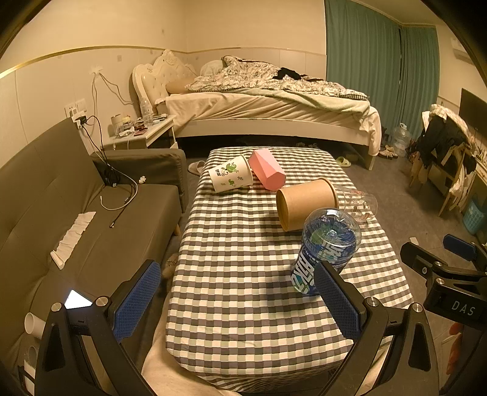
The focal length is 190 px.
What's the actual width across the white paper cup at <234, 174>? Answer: 58 millimetres
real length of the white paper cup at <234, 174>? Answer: 81 millimetres
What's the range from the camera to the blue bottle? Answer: 174 millimetres
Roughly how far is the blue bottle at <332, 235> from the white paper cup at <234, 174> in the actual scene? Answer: 240 millimetres
